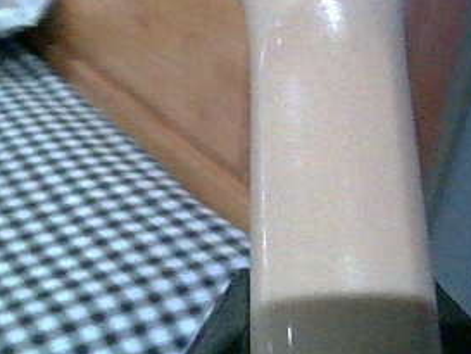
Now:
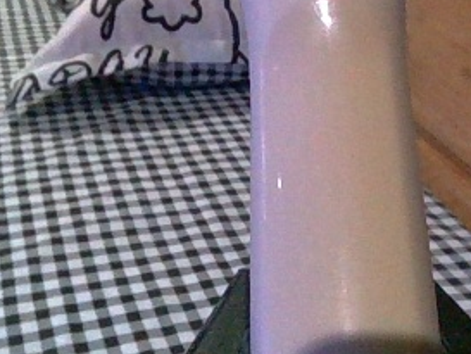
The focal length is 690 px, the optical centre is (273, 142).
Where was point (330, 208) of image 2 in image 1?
[336, 208]
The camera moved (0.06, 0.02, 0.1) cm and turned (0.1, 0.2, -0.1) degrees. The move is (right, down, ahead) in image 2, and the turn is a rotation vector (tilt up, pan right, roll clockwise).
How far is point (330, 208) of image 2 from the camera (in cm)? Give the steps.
Same point in image 1: (336, 208)
Lens distortion: small
With the camera's turn undone = (336, 208) rotated by (-0.1, -0.2, 0.1) degrees = (333, 209)
Disparity in x = 333 - 330 = 3 px, too small to triangulate
Estimated depth ≈ 8.2 cm
